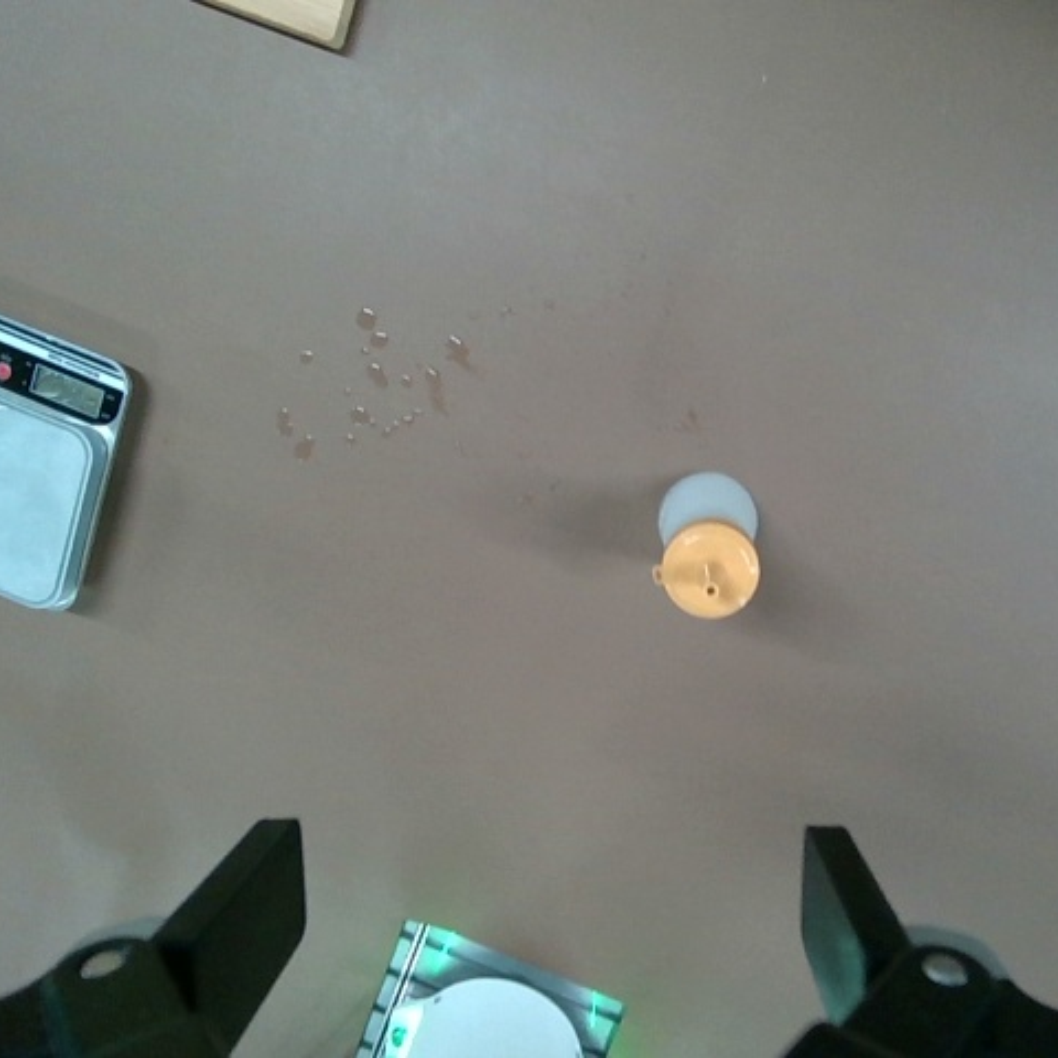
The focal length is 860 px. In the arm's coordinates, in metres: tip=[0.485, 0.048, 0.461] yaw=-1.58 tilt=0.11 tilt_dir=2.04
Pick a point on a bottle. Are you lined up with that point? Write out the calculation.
Bottle: at (706, 549)
Where the gripper would land: (656, 509)
Gap right in the picture: about 0.033 m
Gap up in the picture: about 0.000 m
Picture right, in the arm's axes = (cos(yaw), sin(yaw)) = (cos(-1.58), sin(-1.58)) = (-0.009, -1.000)
Picture up, in the arm's axes = (-sin(yaw), cos(yaw)) = (1.000, -0.009)
Move = gap right * picture right + gap up * picture up = 0.033 * (-0.009, -1.000) + 0.000 * (1.000, -0.009) = (0.000, -0.033) m
Target = tip + move = (0.485, 0.048) + (0.000, -0.033) = (0.485, 0.015) m
Distance to move = sqrt(0.000^2 + (-0.033)^2) = 0.033 m
Lined up (within 0.02 m)? 0.033 >= 0.02, so no
